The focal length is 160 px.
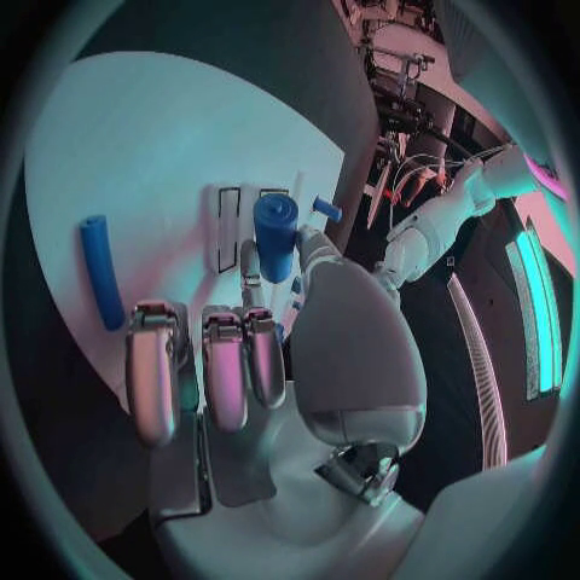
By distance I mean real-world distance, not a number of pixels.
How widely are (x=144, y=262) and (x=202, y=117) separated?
3.21 inches

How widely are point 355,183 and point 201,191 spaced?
465 mm

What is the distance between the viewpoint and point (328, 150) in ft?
0.69

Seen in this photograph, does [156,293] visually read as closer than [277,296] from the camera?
Yes

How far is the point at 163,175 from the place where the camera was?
70mm

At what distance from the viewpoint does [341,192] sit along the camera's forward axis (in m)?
0.34

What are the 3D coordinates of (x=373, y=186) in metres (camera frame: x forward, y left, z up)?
(1.275, -0.819, 0.763)

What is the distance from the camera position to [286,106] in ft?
0.39

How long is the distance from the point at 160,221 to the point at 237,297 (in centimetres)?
11.3

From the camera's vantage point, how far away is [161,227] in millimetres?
82

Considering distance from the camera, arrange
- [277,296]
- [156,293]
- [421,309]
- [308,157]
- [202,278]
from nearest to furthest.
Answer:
1. [156,293]
2. [202,278]
3. [308,157]
4. [277,296]
5. [421,309]

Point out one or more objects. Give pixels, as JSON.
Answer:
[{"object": "long blue rod", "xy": [100, 272]}, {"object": "short blue cylinder", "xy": [274, 236]}]

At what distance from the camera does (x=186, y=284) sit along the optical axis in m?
0.12

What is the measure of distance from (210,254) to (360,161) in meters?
0.46

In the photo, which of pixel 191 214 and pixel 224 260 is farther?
pixel 224 260

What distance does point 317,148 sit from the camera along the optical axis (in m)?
0.19

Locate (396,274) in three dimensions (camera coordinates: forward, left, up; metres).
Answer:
(0.316, -0.249, 0.026)

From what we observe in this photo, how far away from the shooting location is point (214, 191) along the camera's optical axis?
0.10 m
